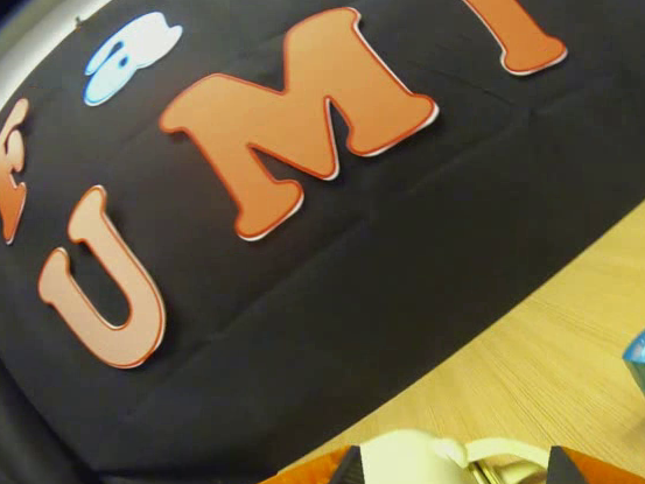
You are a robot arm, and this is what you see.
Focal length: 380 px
Say the depth of the point at (532, 190).
[A] 84.5 cm
[B] 167.4 cm
[C] 60.0 cm
[D] 118.9 cm
[C] 60.0 cm
Say the depth of the point at (486, 60).
[A] 90.2 cm
[B] 59.0 cm
[B] 59.0 cm
Say the depth of the point at (442, 132).
[A] 60.6 cm
[B] 105.6 cm
[A] 60.6 cm
Say the depth of the point at (534, 127).
[A] 59.4 cm
[B] 125.5 cm
[A] 59.4 cm
Say the depth of the point at (498, 344).
[A] 59.4 cm
[B] 13.7 cm
[C] 28.5 cm
[A] 59.4 cm
Say the depth of the point at (633, 95).
[A] 110.0 cm
[B] 55.9 cm
[C] 28.4 cm
[D] 14.4 cm
[B] 55.9 cm
Are the camera and the point at (450, 98) separated by more than 100 cm?
[A] No
[B] Yes
[A] No
Find the real distance, not the image one, between the point at (450, 98) and the point at (534, 127).
[A] 3.9 cm
[B] 1.9 cm
[C] 8.3 cm
[D] 17.4 cm
[D] 17.4 cm
